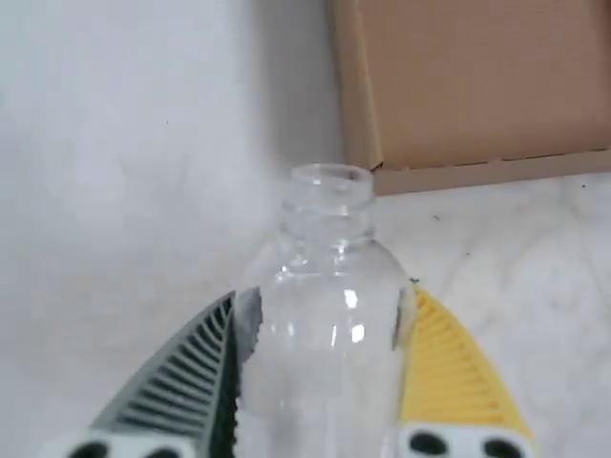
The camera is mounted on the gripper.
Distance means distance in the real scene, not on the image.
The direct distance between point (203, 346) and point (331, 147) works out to 11.3 centimetres.
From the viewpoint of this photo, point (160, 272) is 17.7 centimetres away.
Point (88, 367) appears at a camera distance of 17.1 centimetres.
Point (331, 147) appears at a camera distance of 18.7 centimetres.
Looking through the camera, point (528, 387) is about 17.3 centimetres away.
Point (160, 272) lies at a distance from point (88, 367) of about 4.6 centimetres.
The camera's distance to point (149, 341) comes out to 17.3 centimetres.
